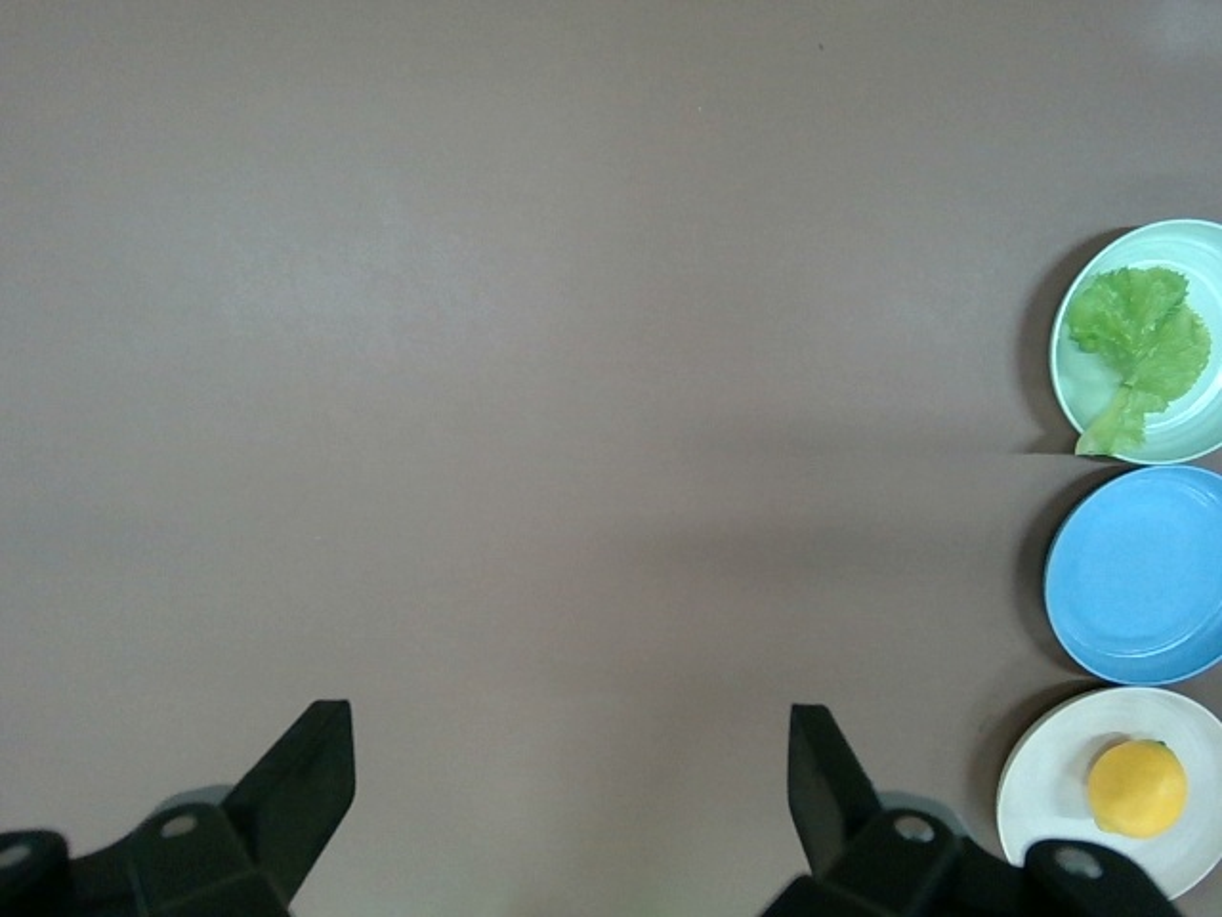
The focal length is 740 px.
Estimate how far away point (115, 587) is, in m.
0.633
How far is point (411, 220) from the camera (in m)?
0.592
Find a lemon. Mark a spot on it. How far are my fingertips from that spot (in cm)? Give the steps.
Where the fingertips would meet: pixel (570, 746), depth: about 16.4 cm
Lemon: pixel (1138, 786), depth: about 64.3 cm
Ahead = object depth - fingertip depth = 64.3 - 16.4 = 47.9 cm
Right of the fingertips: about 46.8 cm
Down from the fingertips: about 21.8 cm
Straight-line distance = sqrt(ahead^2 + right^2 + down^2) = sqrt(47.9^2 + 46.8^2 + 21.8^2) = 70.4 cm
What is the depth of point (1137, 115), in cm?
59.6
